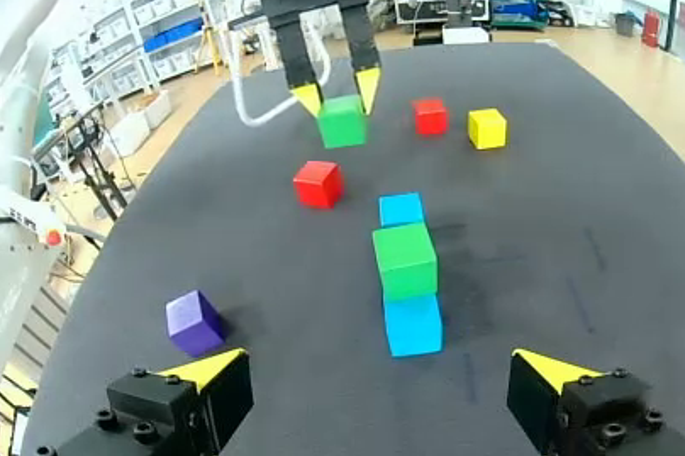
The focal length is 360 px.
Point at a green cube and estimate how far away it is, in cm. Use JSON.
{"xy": [406, 255], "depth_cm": 18.5}
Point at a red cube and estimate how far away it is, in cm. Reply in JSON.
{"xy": [319, 183], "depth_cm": 29.4}
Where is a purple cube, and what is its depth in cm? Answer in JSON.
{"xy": [195, 326], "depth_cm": 20.1}
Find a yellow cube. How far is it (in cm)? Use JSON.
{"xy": [485, 122], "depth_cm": 33.3}
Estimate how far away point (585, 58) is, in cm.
262.6
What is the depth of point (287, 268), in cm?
26.7
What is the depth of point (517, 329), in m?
0.21
